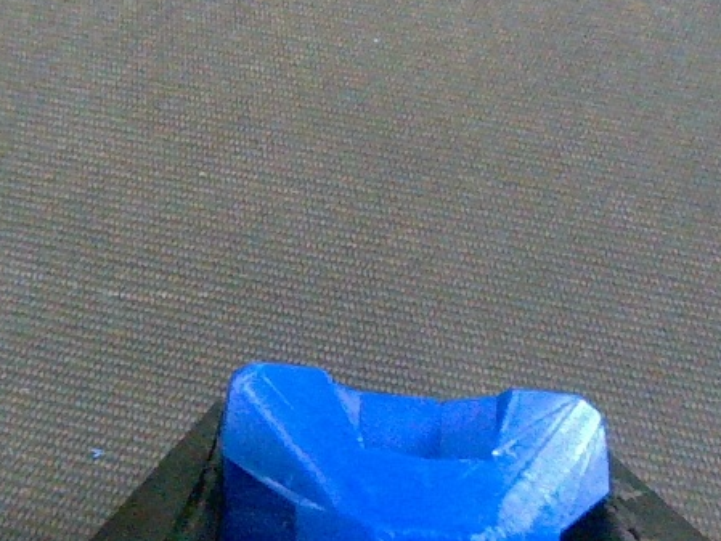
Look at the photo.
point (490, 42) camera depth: 196 millimetres
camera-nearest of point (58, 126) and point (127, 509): point (127, 509)
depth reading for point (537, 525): 69 millimetres
